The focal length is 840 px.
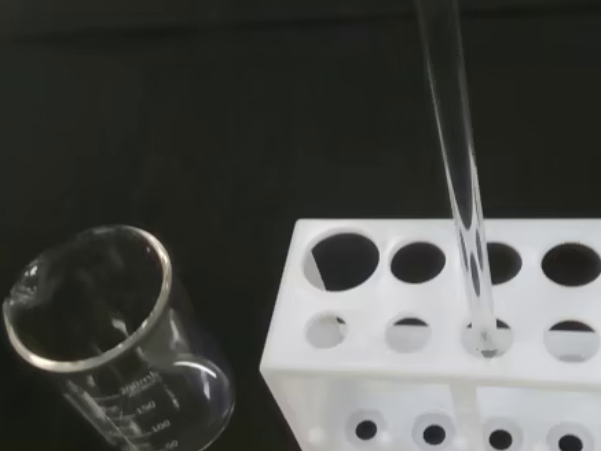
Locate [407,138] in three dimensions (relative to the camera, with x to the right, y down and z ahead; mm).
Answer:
(63, -51, 488)

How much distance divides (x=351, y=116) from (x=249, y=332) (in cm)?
15.9

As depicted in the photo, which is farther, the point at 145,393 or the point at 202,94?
the point at 202,94

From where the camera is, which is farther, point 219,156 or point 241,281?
point 219,156

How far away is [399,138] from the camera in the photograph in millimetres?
490

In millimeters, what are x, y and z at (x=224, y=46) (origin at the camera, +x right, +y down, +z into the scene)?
(-52, -125, 585)

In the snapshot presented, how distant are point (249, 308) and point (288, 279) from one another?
0.358ft

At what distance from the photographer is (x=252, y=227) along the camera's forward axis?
1.547ft

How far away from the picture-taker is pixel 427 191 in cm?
45.9

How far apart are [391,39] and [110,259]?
269 millimetres

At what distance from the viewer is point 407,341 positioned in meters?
0.31

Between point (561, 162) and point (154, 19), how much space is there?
1.066 feet

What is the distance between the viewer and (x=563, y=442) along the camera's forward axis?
13.75 inches

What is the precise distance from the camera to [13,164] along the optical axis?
21.82 inches

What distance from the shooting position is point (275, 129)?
51.9 cm

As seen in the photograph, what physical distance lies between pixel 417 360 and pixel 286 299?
6.0 centimetres

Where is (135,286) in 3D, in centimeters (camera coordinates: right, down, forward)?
(-7.2, 2.7, 37.2)

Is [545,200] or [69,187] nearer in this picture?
[545,200]

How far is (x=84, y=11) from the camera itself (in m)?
0.65

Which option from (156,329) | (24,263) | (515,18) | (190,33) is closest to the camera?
(156,329)

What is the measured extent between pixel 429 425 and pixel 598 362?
0.370 feet

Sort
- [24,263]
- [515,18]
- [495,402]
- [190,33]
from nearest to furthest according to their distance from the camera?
[495,402] → [24,263] → [515,18] → [190,33]

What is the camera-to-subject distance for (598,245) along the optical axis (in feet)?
1.00
